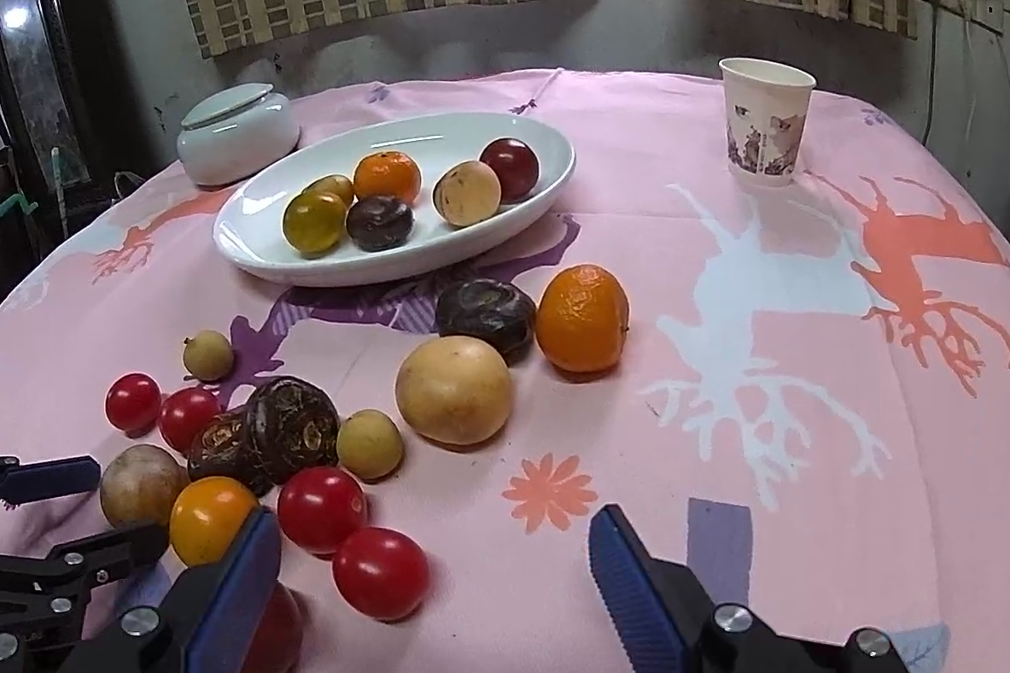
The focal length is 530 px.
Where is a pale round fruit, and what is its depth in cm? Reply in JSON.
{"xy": [452, 382], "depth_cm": 19.3}
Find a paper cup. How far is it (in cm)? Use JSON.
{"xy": [765, 96], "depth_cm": 25.7}
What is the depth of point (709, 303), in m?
0.23
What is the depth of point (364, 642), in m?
0.15
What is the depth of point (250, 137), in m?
0.47
